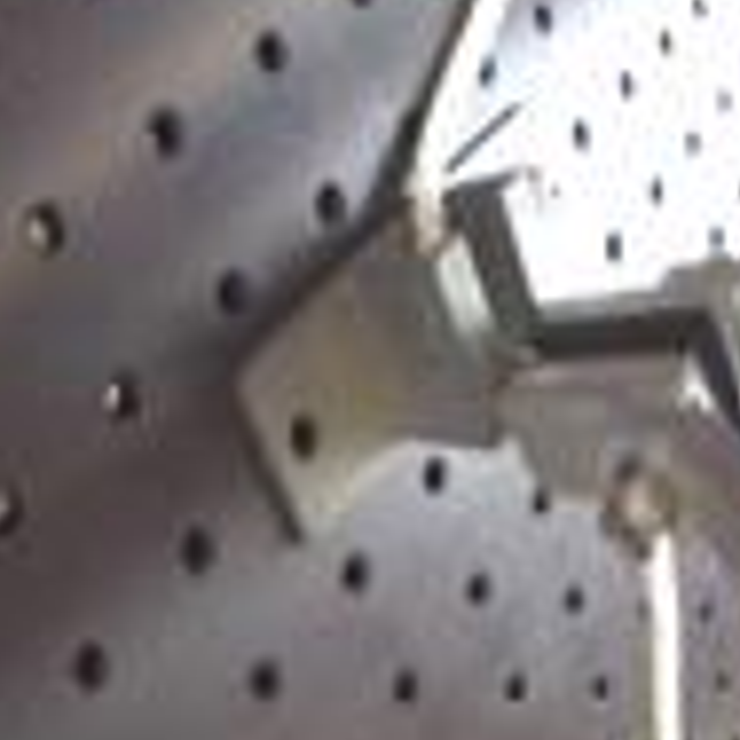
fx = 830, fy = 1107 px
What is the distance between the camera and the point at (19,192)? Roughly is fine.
12 centimetres.
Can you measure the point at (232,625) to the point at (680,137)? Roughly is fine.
17 centimetres.
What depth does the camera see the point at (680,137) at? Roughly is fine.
23 centimetres.
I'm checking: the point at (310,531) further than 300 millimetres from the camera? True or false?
False.
